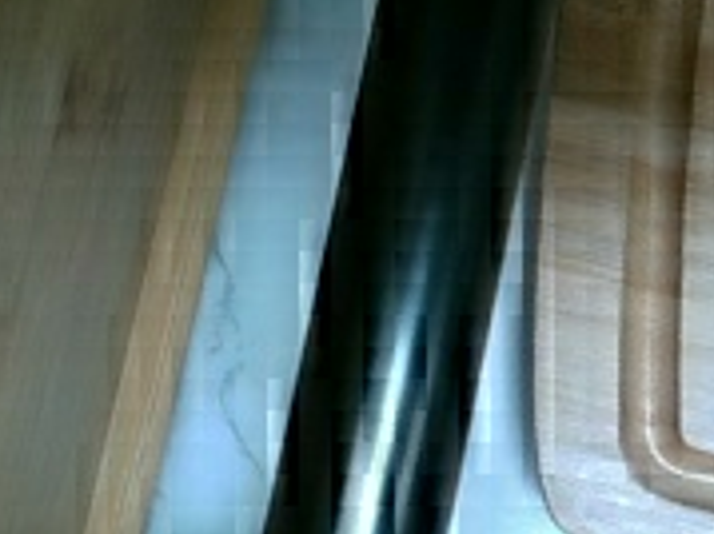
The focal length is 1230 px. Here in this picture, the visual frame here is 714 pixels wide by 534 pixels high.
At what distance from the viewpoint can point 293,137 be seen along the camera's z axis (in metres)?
0.228

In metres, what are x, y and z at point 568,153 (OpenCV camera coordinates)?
(0.037, -0.020, 0.214)

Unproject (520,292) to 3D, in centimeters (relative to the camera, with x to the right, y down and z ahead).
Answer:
(2.9, 0.5, 22.0)

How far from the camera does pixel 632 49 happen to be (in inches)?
8.32

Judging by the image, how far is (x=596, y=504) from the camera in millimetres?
214

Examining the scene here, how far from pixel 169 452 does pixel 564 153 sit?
0.089 metres

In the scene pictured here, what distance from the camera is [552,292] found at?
8.43 inches

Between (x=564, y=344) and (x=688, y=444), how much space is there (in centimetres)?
2.7

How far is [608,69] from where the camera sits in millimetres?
212

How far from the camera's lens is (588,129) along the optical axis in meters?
0.213

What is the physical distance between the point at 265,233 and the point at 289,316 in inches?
0.63

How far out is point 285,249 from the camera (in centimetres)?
22.8

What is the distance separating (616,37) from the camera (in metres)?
0.211

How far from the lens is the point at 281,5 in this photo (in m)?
0.228

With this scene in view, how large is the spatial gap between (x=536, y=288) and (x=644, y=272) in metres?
0.019

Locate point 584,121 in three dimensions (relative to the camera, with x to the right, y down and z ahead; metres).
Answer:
(0.040, -0.026, 0.213)
